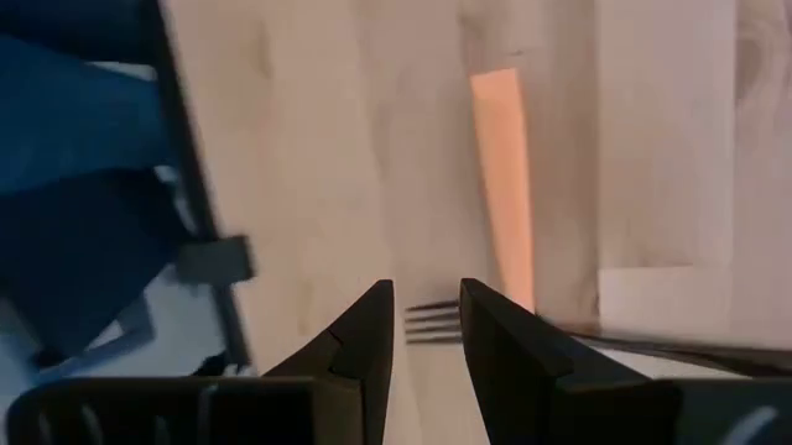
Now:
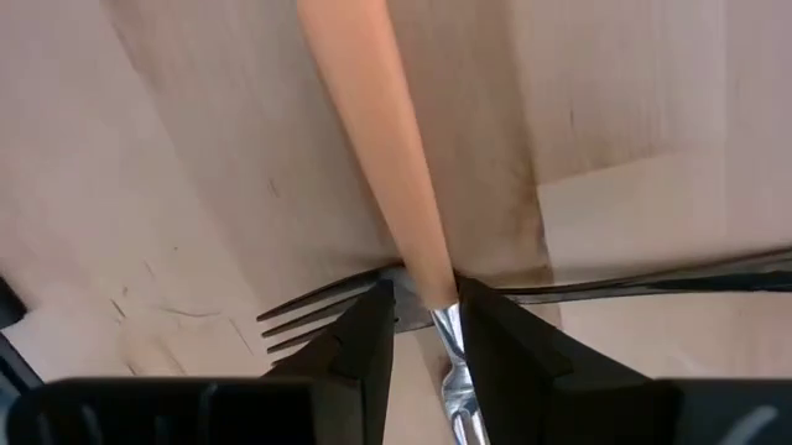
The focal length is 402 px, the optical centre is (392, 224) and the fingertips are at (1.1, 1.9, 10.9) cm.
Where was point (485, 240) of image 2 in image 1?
[559, 299]
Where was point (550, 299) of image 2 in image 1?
[594, 343]
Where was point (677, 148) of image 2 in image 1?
[695, 265]
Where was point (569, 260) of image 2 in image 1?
[615, 323]
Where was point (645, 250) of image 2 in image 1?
[668, 327]
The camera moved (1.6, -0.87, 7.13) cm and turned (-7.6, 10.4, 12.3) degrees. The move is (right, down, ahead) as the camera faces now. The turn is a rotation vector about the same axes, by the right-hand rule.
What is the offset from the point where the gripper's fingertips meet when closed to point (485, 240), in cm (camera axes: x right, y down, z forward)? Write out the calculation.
Same point in image 1: (559, 299)
Lens distortion: small
With the camera's turn undone = (559, 299) rotated by (7.6, -10.4, -12.3) degrees = (483, 215)
Disparity in y = 215 - 240 = -25 px
Pixels from centre = 215 - 224 = -9 px
Depth = (focal length * move down - pixels from centre * move ahead) / disparity = (402 * (-0.87) - (-9) * 7.13) / (-25) = (-349.74 - (-64.17)) / (-25) = -285.57 / (-25) = 11.4 cm
Right of the camera = (x - centre x) * depth / focal length = (485 - 392) * 11.4 / 402 = 2.6 cm
Down from the camera = (y - centre y) * depth / focal length = (240 - 224) * 11.4 / 402 = 0.5 cm
From the fingertips = (right, down, depth) - fingertips = (2.6, 0.5, 11.4) - (1.1, 1.9, 10.9) = (1.5, -1.4, 0.5) cm
If I closed now, would that point be between the fingertips? maybe
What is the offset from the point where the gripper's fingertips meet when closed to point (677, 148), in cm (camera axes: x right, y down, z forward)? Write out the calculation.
Same point in image 1: (695, 265)
Lens distortion: small
With the camera's turn undone = (695, 265) rotated by (7.6, -10.4, -12.3) degrees = (591, 159)
Disparity in x = 591 - 677 = -86 px
Pixels from centre = 591 - 392 = 199 px
Depth = (focal length * move right - pixels from centre * move ahead) / disparity = (402 * 1.6 - 199 * 7.13) / (-86) = (643.2 - 1418.87) / (-86) = -775.67 / (-86) = 9.0 cm
Right of the camera = (x - centre x) * depth / focal length = (677 - 392) * 9.0 / 402 = 6.4 cm
Down from the camera = (y - centre y) * depth / focal length = (148 - 224) * 9.0 / 402 = -1.7 cm
From the fingertips = (right, down, depth) - fingertips = (6.4, -1.7, 9.0) - (1.1, 1.9, 10.9) = (5.3, -3.6, -1.9) cm
If I closed now, would that point be between the fingertips? no
